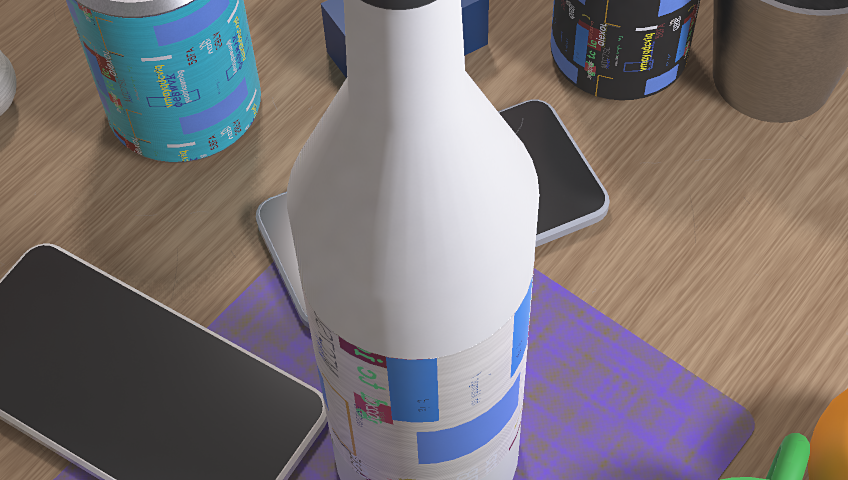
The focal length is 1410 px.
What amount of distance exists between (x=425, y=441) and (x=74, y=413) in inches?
6.90

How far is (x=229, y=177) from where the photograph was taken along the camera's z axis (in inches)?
25.87

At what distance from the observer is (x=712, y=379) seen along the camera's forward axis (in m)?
0.595

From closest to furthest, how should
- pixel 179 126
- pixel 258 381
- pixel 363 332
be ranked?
pixel 363 332 → pixel 258 381 → pixel 179 126

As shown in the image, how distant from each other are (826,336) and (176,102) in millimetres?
300

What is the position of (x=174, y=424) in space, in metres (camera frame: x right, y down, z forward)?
(-0.103, 0.076, 0.580)

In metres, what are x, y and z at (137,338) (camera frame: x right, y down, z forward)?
(-0.122, 0.042, 0.602)

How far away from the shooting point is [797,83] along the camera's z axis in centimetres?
63.4

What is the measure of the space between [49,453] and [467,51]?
10.81 inches

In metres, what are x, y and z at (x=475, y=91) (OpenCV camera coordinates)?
(0.014, -0.041, 0.388)

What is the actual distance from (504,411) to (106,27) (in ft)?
0.763

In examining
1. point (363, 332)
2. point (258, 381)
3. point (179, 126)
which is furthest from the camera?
point (179, 126)

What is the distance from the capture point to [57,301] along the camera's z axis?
0.613 meters

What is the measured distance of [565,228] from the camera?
628mm

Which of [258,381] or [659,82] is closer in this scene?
[258,381]

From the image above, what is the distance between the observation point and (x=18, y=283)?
618 mm

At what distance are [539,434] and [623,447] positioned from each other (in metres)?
0.035

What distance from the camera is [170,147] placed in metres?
0.647

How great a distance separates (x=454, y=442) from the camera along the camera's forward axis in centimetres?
49.0

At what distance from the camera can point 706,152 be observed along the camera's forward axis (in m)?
0.658

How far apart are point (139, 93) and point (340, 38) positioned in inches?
4.05

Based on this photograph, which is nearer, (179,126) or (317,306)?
(317,306)

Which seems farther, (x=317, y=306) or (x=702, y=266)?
(x=702, y=266)
